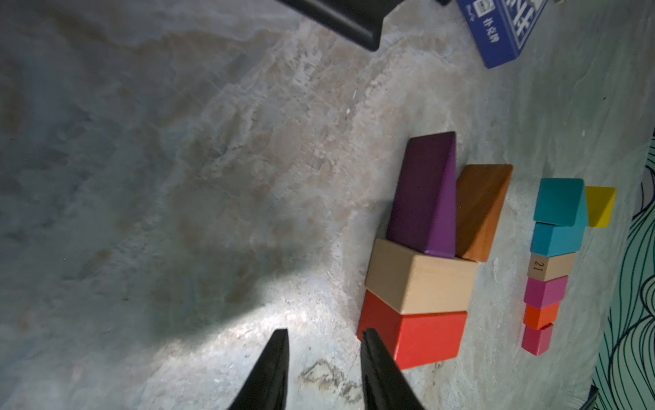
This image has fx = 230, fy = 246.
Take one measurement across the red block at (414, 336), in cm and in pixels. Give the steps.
Real size ≈ 6.3 cm
Opposite edges: (359, 325), (459, 346)
Apparent size = √((459 − 359)² + (346 − 325)²) = 102 px
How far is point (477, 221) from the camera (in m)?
0.135
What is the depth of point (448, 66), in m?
0.143
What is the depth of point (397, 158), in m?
0.135
